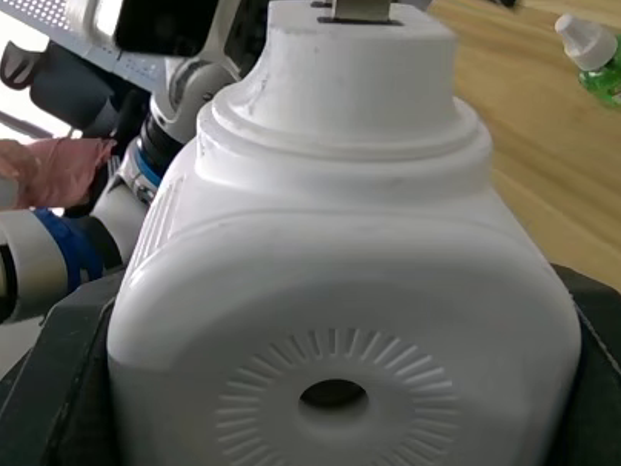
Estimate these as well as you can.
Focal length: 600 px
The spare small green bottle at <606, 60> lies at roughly 44.8 cm from the camera.
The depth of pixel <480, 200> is 7.1 cm.
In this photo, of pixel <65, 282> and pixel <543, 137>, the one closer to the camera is pixel <65, 282>.
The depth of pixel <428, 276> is 6.4 cm.
